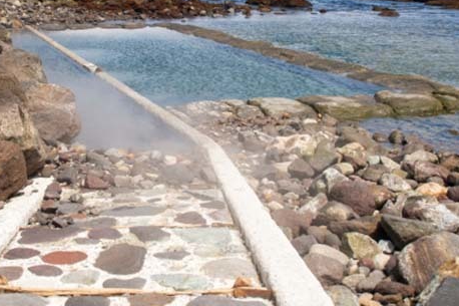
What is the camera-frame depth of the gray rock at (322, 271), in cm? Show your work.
Edge pixels: (304, 260), (345, 274)
True size parallel to the image plane ~ 31.0 cm
Apparent size = sqrt((345 - 304)**2 + (274 - 260)**2) = 43 px
Focal length ~ 600 px
Distance = focal length * true size / apparent size = 600 * 31.0 / 43 = 432.6 cm
